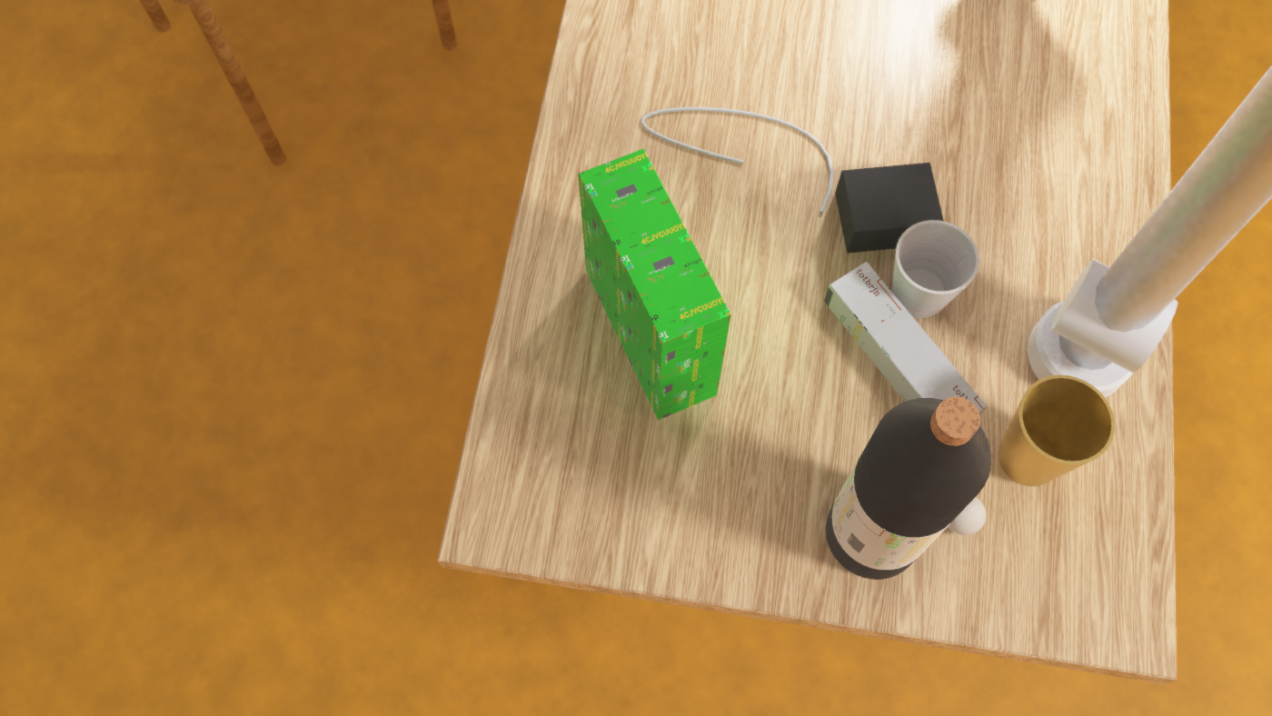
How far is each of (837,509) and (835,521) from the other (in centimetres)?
1.5

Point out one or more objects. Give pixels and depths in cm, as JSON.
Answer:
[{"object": "box", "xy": [885, 203], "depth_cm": 117.3}]

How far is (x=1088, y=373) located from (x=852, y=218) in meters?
0.27

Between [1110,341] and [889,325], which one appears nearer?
[1110,341]

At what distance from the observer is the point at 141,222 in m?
2.06

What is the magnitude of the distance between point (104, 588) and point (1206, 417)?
175.1cm

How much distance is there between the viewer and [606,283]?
1107mm

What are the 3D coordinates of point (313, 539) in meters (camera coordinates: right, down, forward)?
(-0.499, 0.281, 1.841)

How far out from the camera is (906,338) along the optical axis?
3.691ft

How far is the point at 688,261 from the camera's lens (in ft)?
3.24

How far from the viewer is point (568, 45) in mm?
1301

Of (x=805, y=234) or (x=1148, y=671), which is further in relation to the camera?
(x=805, y=234)

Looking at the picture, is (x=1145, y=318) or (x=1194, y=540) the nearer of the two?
(x=1145, y=318)

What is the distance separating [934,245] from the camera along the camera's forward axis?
1156mm

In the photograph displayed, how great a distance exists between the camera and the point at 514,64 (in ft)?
7.16

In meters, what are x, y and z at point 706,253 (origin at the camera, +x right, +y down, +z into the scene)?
(0.071, -0.106, 1.203)

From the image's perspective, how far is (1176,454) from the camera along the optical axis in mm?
1894

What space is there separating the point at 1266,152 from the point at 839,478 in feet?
1.54
